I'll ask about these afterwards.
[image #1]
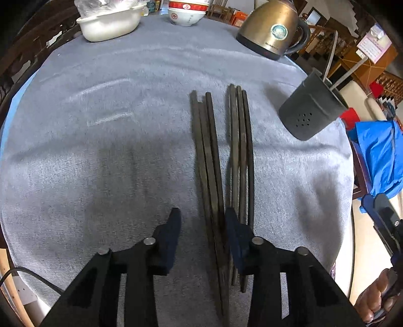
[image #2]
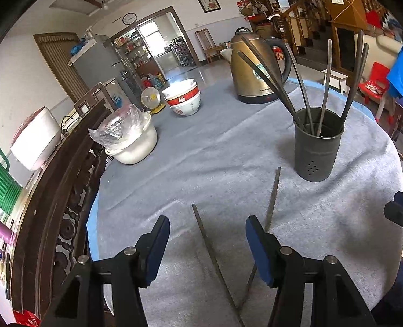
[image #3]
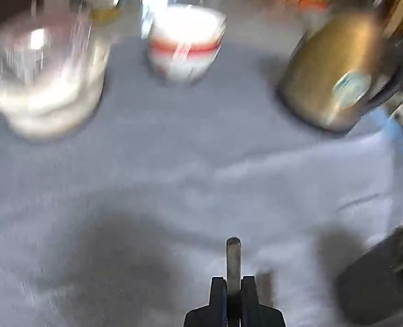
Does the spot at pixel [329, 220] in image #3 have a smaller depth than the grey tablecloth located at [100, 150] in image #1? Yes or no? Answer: no
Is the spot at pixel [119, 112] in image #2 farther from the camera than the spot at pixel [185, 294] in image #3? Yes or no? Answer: yes
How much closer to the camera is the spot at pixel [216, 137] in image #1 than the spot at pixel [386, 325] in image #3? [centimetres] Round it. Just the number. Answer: 7
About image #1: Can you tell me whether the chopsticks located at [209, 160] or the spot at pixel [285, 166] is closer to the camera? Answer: chopsticks located at [209, 160]
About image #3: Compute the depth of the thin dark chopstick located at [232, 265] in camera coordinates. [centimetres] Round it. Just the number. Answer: 12
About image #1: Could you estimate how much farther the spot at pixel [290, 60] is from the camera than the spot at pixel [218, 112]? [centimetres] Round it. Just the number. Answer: 21
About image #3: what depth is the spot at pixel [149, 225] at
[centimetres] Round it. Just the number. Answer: 29
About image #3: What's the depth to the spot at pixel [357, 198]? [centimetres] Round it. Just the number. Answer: 36
